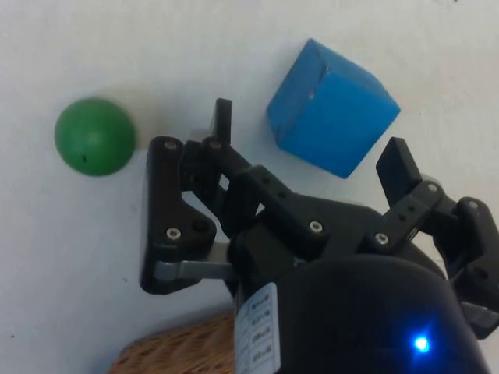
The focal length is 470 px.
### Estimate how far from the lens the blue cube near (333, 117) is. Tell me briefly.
Maybe 24.0cm.

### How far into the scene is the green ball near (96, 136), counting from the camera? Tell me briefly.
Somewhere near 25.2cm.

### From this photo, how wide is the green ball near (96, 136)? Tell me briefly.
4.2cm wide.

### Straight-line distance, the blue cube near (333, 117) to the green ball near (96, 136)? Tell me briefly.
Around 12.4cm.

